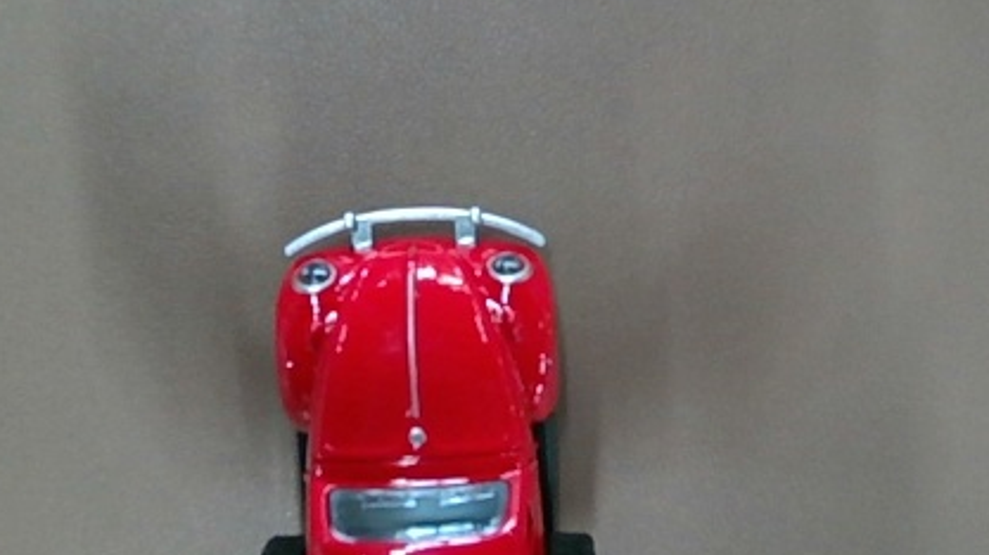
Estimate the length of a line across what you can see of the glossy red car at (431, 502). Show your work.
Real span ≈ 3.6 cm
Opposite edges: (307, 502), (546, 502)
Span in the image = 546 − 307 = 239 px
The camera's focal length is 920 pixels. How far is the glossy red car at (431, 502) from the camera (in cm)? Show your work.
Distance from the camera = focal length × real span / span in the image = 920 × 3.6 / 239 = 13.9 cm
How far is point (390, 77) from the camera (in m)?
0.158
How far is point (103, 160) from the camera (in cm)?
15.8
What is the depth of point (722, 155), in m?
0.161
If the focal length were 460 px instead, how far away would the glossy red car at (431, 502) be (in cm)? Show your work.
Distance from the camera = focal length × real span / span in the image = 460 × 3.6 / 239 = 6.9 cm
